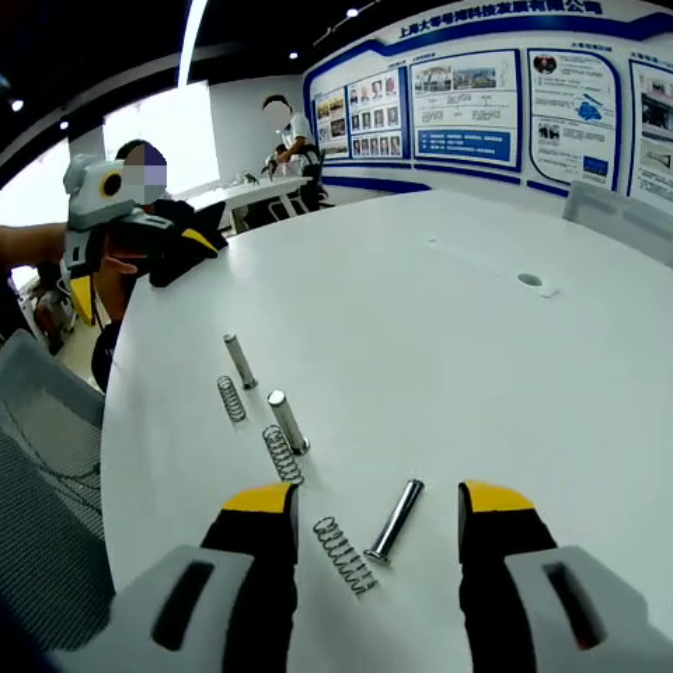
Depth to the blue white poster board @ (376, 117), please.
2547 mm
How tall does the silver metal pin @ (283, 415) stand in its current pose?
57 mm
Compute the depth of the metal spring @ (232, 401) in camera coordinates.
237 mm
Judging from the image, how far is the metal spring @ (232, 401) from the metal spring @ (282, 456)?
79 mm
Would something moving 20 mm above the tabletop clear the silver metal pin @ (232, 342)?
no
